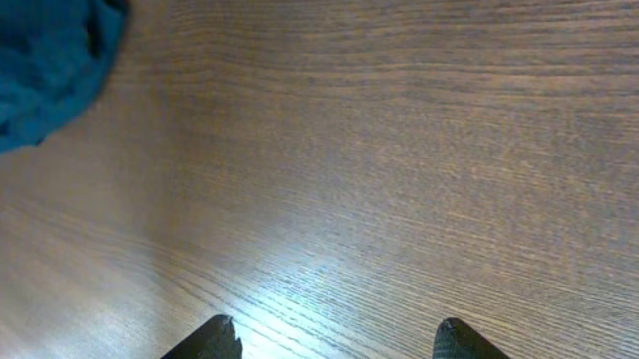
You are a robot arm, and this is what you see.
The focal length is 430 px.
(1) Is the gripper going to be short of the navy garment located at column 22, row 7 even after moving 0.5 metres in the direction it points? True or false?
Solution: false
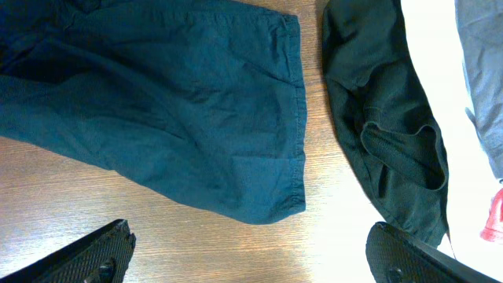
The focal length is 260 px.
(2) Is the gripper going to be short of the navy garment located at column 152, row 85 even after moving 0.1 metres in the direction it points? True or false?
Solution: true
